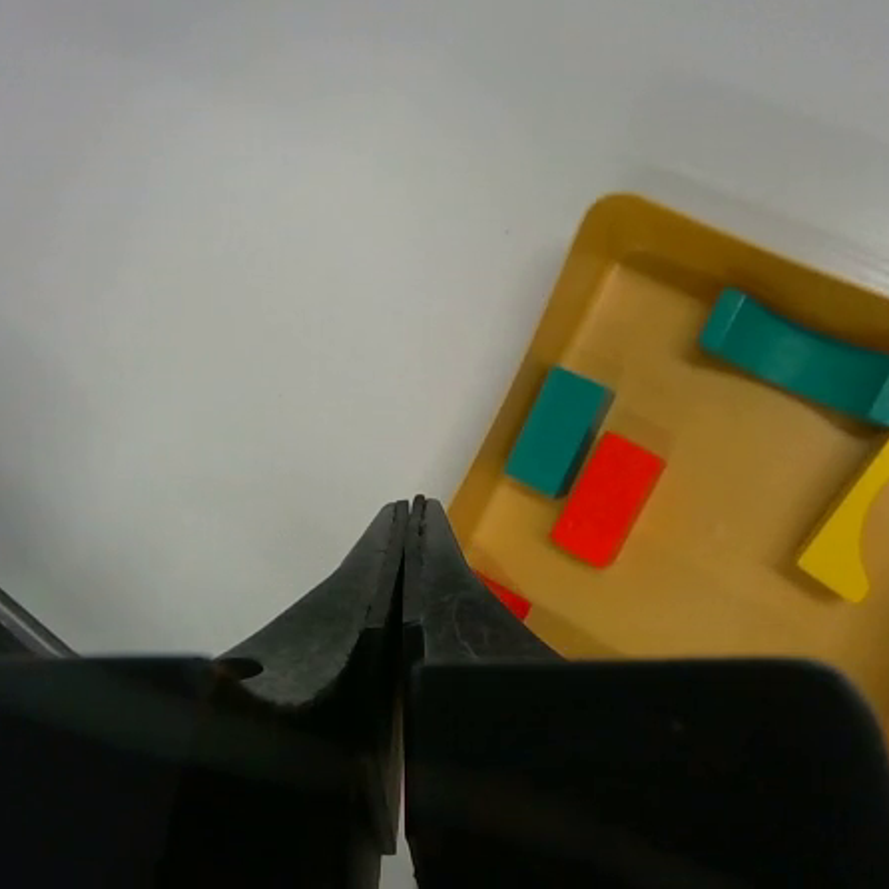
To make more packing room between the gripper and the teal arch at column 804, row 355, which direction should the teal arch at column 804, row 355 be pushed, as seen from the camera, right or left?
1) left
2) right
2

To push the yellow arch at column 840, row 555 away from the gripper, which side of it should your hand go on, right or left, as seen from the camera?
1) right
2) left
2

